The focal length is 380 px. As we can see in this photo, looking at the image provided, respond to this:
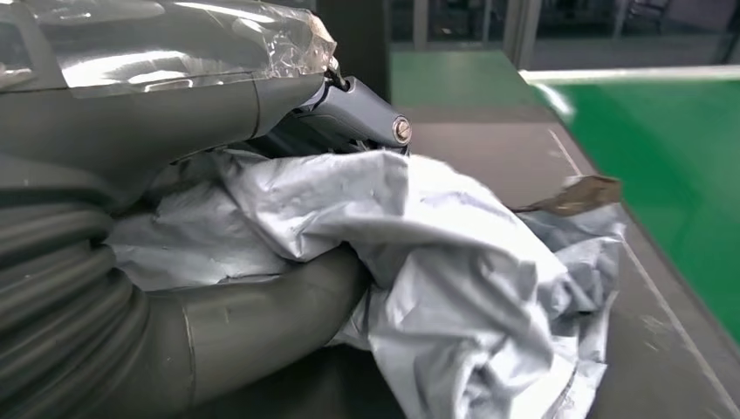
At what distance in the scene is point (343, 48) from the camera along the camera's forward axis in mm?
287
